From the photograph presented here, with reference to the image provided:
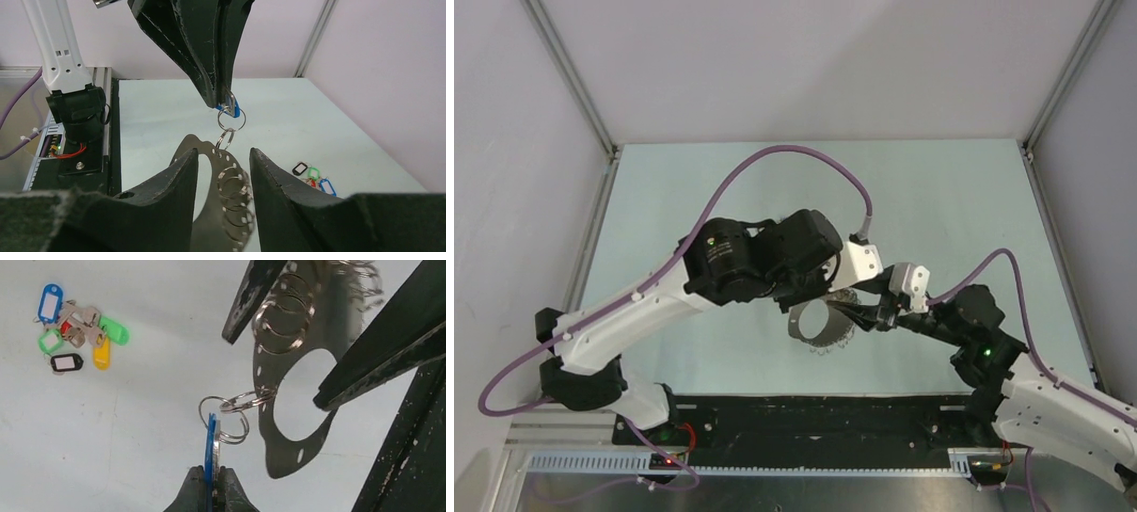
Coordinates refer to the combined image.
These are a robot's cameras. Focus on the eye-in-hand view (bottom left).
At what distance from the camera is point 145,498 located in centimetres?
52.4

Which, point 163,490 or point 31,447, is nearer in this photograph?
point 163,490

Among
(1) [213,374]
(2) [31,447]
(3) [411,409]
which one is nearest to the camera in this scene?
(3) [411,409]

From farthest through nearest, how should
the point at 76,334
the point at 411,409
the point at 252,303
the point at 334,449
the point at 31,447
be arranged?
the point at 31,447
the point at 76,334
the point at 334,449
the point at 411,409
the point at 252,303

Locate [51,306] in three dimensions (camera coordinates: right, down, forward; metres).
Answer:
(-0.210, -0.096, 0.496)

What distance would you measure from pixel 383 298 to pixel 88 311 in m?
0.327

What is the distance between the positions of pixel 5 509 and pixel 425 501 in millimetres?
602

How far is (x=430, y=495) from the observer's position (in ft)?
1.311

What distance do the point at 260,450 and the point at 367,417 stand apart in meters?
0.120

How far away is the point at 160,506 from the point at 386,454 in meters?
0.289

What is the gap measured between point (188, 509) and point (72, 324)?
453 millimetres

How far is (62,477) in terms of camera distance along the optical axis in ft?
1.854

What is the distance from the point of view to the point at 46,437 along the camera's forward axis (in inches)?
21.98

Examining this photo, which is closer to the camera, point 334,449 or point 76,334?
point 334,449

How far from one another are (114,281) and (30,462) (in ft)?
0.989

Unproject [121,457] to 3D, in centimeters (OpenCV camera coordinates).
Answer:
(-13.4, 9.5, 52.3)

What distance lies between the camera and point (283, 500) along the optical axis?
45.9 cm

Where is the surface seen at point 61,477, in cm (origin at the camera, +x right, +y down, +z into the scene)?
(-23.3, 13.1, 56.5)

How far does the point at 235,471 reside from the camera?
1.544 feet

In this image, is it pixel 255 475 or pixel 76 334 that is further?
pixel 76 334

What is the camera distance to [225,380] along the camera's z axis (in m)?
0.451

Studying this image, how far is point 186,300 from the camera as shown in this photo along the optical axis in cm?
44.7

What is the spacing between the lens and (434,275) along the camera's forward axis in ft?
0.376
